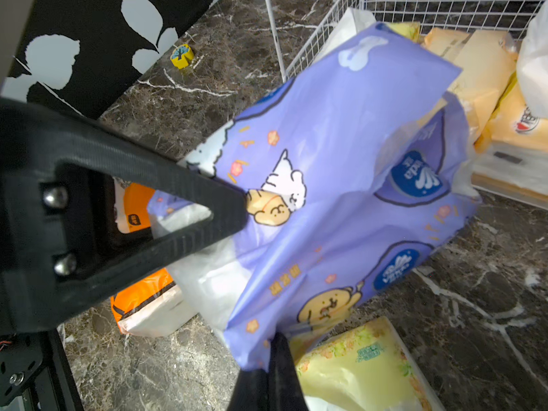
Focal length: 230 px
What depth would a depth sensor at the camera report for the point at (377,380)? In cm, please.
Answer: 15.0
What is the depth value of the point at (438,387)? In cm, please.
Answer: 18.3
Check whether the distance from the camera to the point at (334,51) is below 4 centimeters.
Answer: nope
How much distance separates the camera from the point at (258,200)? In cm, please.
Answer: 9.4
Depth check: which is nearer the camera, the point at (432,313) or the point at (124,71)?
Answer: point at (432,313)
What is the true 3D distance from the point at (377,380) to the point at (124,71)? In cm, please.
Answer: 69.8
